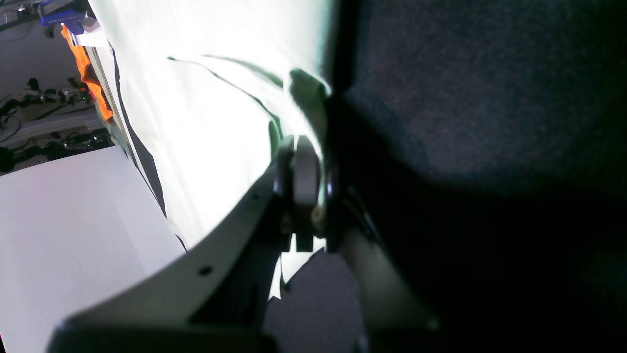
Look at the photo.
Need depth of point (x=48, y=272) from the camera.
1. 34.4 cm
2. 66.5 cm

2.

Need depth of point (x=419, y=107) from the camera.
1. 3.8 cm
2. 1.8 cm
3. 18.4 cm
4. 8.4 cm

4.

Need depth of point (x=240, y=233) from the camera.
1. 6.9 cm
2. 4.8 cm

1.

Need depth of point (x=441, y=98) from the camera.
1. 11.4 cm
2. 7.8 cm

2.

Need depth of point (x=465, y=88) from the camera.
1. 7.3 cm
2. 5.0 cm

1.

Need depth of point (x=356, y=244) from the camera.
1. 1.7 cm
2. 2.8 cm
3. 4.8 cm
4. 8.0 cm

4.

